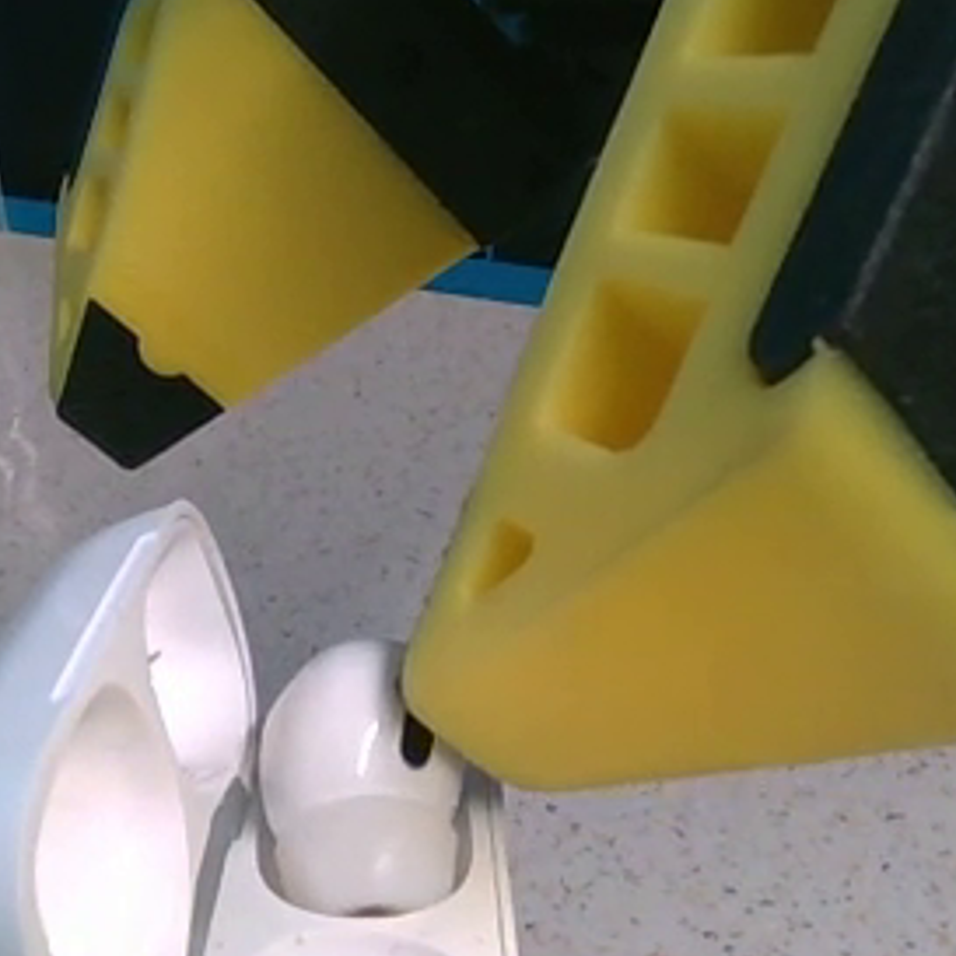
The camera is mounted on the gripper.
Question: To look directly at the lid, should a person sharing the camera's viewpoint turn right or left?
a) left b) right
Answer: a)

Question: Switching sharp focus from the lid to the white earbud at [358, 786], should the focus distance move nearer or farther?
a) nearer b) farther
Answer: b)

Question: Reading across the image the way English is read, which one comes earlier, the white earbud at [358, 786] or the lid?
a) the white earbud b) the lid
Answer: b)

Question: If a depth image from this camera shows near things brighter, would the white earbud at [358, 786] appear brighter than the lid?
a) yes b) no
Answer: b)

